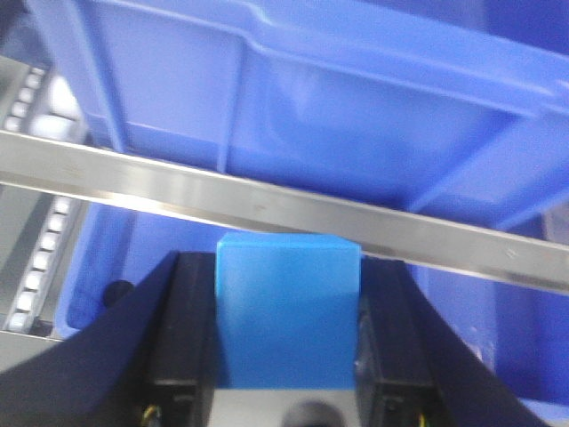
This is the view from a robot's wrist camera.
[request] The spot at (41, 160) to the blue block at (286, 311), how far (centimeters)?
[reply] 27.8 centimeters
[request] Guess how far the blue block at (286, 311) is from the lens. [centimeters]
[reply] 10.0 centimeters
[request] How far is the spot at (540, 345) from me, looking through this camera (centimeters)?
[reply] 84.7 centimeters
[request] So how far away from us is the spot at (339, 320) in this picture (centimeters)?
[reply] 10.0 centimeters
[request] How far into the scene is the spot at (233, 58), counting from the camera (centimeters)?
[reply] 20.8 centimeters
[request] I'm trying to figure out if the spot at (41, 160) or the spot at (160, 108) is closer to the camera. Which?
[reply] The spot at (160, 108)
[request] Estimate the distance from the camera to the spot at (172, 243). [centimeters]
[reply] 83.0 centimeters
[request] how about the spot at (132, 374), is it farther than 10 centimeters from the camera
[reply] No
